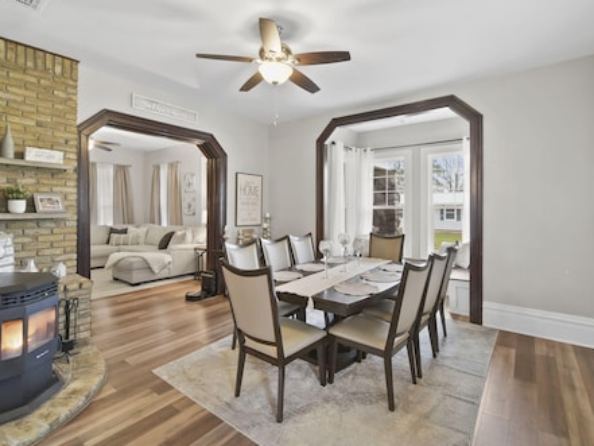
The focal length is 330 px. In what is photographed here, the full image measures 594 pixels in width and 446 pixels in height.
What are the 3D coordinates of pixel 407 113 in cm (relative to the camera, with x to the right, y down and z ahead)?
(137, -136, 394)

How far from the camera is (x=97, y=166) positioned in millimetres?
7809

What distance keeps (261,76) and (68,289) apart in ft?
7.92

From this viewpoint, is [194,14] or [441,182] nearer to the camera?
[194,14]

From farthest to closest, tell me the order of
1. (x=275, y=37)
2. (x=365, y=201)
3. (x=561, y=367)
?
(x=365, y=201) → (x=561, y=367) → (x=275, y=37)

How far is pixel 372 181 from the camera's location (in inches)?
223

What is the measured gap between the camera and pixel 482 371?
2534mm

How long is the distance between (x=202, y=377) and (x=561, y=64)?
417 centimetres

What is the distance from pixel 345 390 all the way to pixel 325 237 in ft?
8.66

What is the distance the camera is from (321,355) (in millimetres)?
2298

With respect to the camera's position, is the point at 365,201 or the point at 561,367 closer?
the point at 561,367

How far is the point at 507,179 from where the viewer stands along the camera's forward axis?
3.29 meters

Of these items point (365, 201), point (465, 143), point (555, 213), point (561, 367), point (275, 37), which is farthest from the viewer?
point (365, 201)

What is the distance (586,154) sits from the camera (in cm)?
289

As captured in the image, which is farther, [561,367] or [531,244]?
[531,244]

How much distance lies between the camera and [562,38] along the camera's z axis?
257cm

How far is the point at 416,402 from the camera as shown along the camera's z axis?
7.07ft

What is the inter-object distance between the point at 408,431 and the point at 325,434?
1.55ft

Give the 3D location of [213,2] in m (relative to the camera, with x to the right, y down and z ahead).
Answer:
(-0.57, -1.51, 2.16)

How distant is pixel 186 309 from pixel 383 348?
2.77 metres

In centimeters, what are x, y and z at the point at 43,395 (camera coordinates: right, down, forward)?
(-157, 106, 210)

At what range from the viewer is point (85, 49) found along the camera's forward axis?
289 centimetres

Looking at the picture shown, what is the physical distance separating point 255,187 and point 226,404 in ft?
11.4
